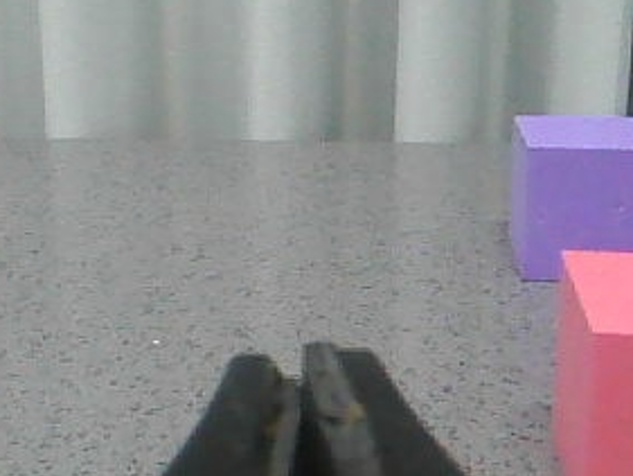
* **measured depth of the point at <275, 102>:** 723 millimetres
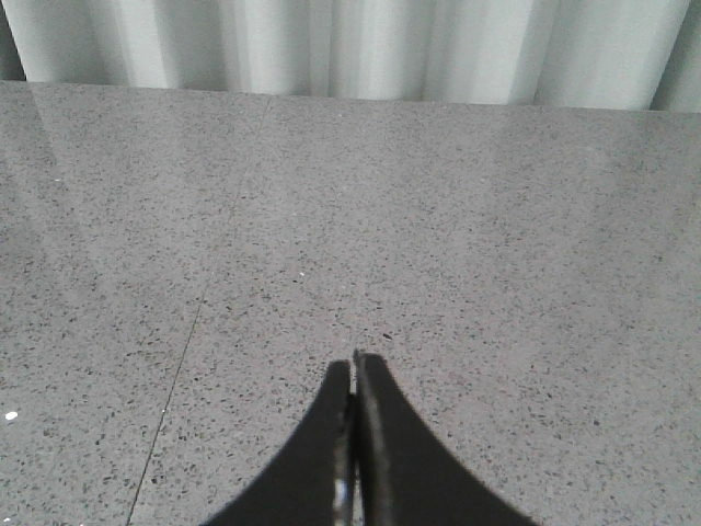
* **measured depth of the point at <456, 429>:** 295 millimetres
